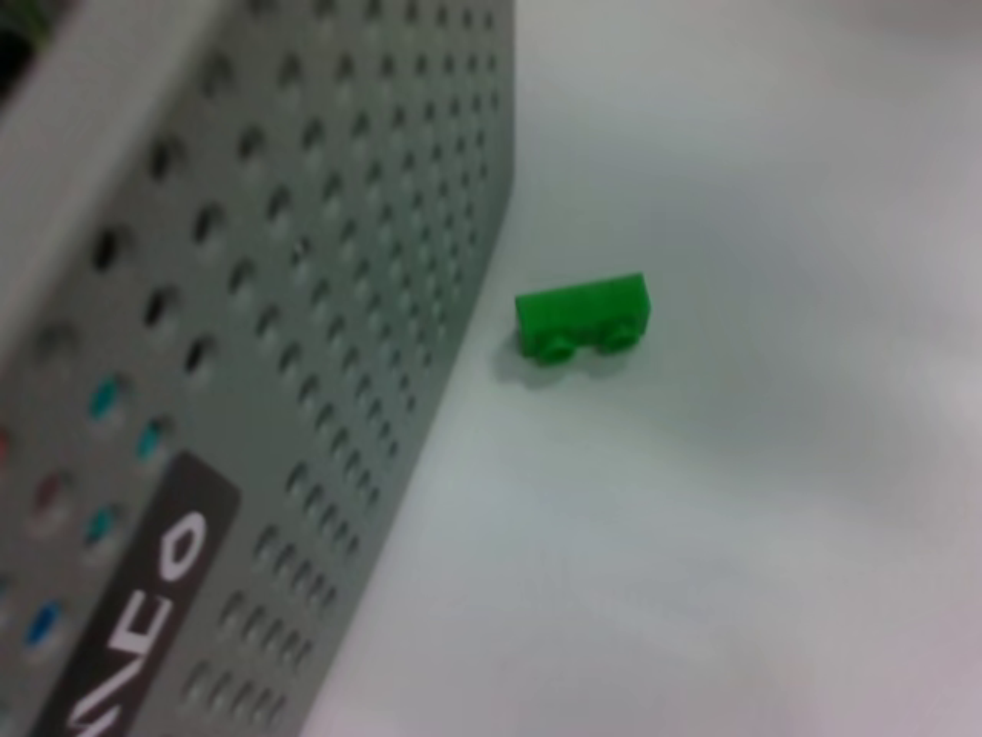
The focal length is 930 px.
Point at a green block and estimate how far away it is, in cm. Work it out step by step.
Pixel: (605, 313)
Opposite edges: (521, 333), (649, 308)
Size in pixels = √((649 - 521)² + (333 - 308)²) = 130 px
Physical size ≈ 3.1 cm
Depth = focal length × physical size / size in pixels = 930 × 3.1 / 130 = 22.2 cm
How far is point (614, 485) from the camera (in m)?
0.218
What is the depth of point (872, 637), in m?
0.201
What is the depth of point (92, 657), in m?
0.100
